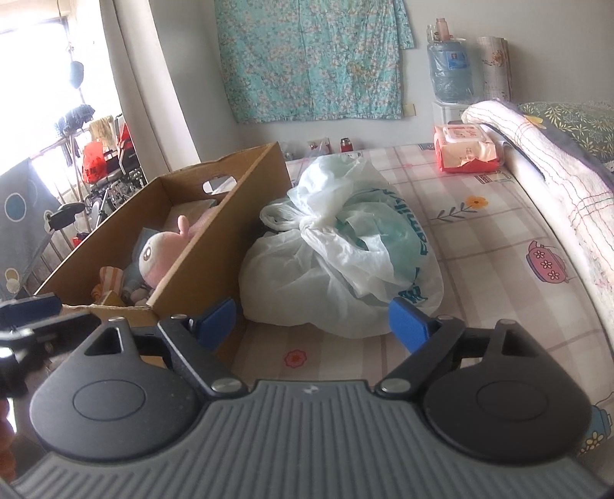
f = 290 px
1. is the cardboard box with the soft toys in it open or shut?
open
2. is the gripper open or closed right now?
open
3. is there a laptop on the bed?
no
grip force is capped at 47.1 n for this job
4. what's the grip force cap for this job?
47.1 n
5. the depth at the cardboard box @ 215,253 (centimetres)?
26.1 centimetres
6. Looking at this photo, what's the depth of the checked sheet @ 499,238 (centimetres)?
30.8 centimetres
7. Range to the knotted white plastic bag @ 342,261 (centimetres)?
23.8 centimetres
